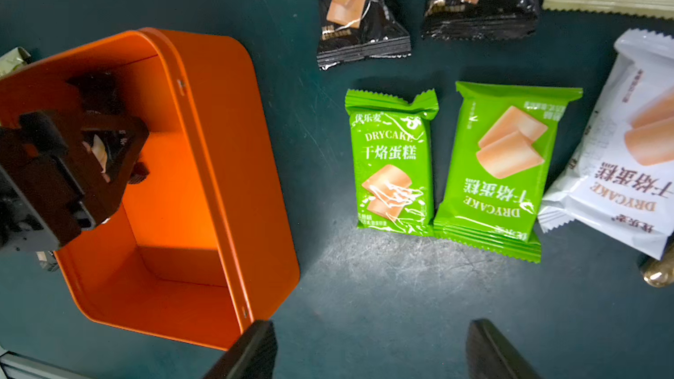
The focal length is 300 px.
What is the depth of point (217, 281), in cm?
26.8
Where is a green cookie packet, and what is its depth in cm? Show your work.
Pixel: (507, 115)
Edge pixels: (479, 247), (519, 86)
Size in the image = √((519 − 479)² + (247 − 86)²) = 166 px
Actual size ≈ 7.9 cm
Depth = focal length × actual size ÷ size in the image = 300 × 7.9 ÷ 166 = 14.3 cm
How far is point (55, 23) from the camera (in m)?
0.26
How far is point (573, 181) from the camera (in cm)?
14.0
